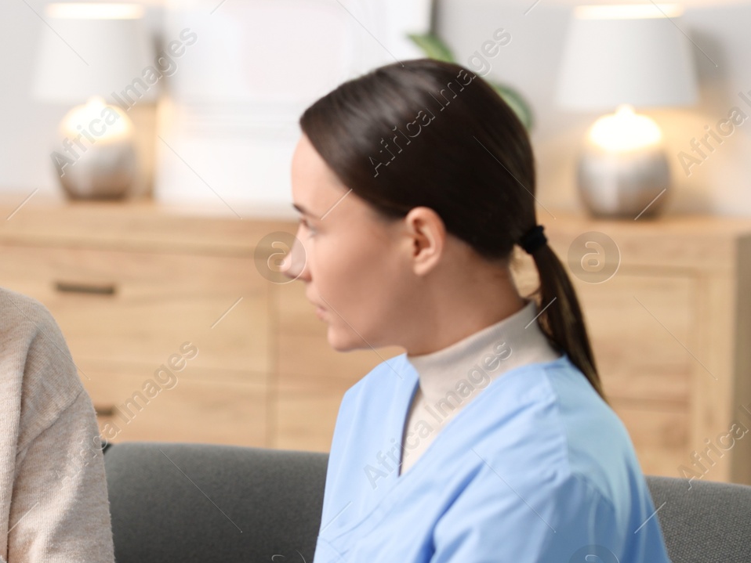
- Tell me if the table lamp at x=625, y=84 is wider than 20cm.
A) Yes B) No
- A) Yes
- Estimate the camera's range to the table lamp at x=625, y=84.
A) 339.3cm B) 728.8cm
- A) 339.3cm
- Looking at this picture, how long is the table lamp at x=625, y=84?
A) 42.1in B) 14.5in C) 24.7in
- B) 14.5in
